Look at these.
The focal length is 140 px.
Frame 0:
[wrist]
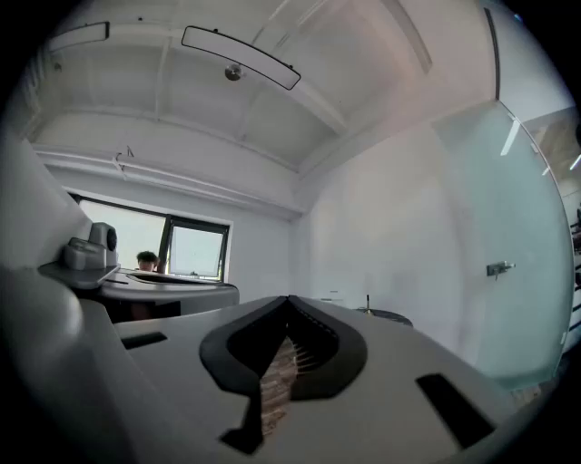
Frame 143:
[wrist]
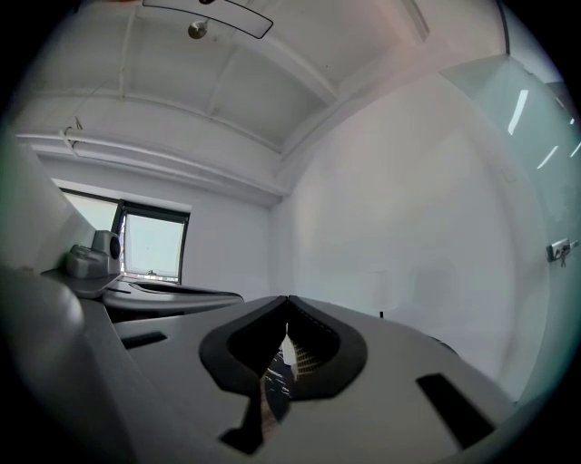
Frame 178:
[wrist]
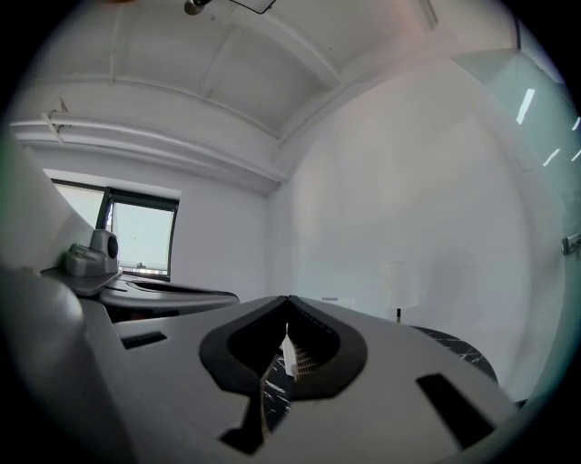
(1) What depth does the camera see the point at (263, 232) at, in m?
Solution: 1.77 m.
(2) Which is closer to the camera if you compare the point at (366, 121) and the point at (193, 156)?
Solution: The point at (366, 121).
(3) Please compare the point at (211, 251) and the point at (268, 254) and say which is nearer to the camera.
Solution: The point at (211, 251).
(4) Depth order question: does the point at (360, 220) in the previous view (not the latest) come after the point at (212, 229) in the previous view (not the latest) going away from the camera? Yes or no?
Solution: No.
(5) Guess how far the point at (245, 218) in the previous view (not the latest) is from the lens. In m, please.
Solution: 1.78 m.
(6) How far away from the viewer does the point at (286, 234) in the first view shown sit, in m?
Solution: 2.46 m.
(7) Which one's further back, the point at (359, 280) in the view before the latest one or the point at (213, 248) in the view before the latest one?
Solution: The point at (213, 248) in the view before the latest one.
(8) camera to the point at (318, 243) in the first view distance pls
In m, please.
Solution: 1.92 m.
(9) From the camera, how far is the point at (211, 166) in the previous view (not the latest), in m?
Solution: 1.13 m.
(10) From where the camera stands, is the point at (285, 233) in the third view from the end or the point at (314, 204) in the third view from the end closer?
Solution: The point at (314, 204) in the third view from the end.
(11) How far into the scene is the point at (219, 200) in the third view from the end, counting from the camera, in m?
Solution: 1.79 m.
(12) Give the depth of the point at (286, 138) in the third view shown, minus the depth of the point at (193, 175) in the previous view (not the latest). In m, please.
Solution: 0.74 m.
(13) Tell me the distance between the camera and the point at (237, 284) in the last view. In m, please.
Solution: 1.41 m.
